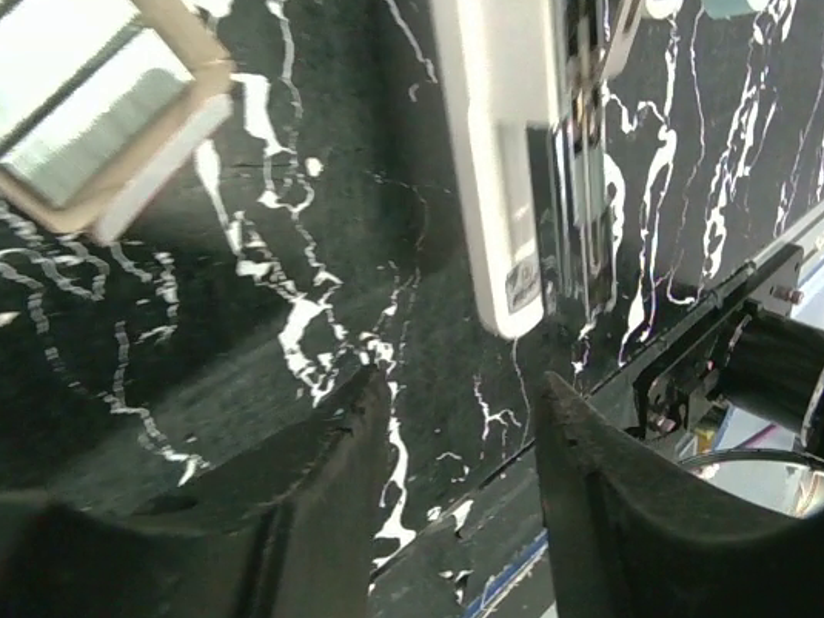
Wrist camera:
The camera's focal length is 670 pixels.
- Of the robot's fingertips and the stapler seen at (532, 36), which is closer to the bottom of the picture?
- The robot's fingertips are nearer the bottom of the picture than the stapler seen at (532, 36).
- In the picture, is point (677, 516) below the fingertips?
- Yes.
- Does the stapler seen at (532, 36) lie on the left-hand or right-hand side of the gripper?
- Confirmed: right.
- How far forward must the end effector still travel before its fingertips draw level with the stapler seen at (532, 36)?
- About 43 mm along the axis.
